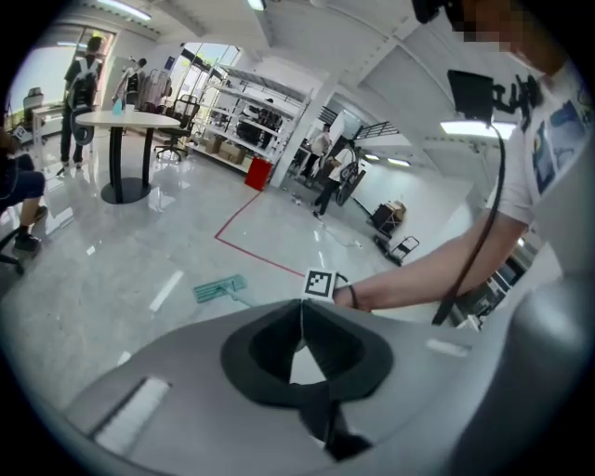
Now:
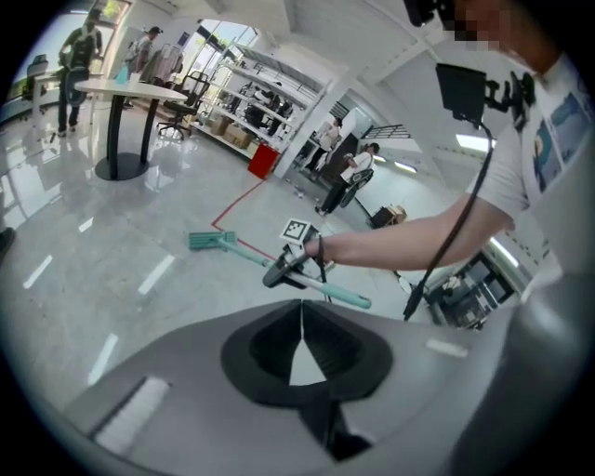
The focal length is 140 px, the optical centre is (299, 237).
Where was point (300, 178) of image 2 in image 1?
[296, 186]
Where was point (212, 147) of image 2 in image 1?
[208, 165]
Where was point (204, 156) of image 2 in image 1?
[202, 174]
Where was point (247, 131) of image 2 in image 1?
[240, 147]
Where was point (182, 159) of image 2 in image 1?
[181, 179]
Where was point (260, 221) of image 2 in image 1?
[260, 230]
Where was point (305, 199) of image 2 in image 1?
[303, 205]
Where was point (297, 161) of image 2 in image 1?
[292, 169]
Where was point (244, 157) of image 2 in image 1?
[240, 172]
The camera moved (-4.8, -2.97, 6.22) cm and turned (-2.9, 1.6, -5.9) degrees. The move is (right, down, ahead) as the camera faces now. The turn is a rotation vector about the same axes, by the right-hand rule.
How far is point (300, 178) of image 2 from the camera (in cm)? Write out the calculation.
Same point in image 1: (296, 186)
Lens distortion: small
With the camera's turn undone = (296, 186) rotated by (2.9, -1.6, 5.9) degrees = (298, 178)
Shift in x = 298 − 300 = -2 px, too small to triangulate
Estimated depth ≈ 279.0 cm
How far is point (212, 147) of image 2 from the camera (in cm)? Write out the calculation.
Same point in image 1: (208, 165)
Lens distortion: too large to triangulate
Estimated depth ≈ 185.9 cm
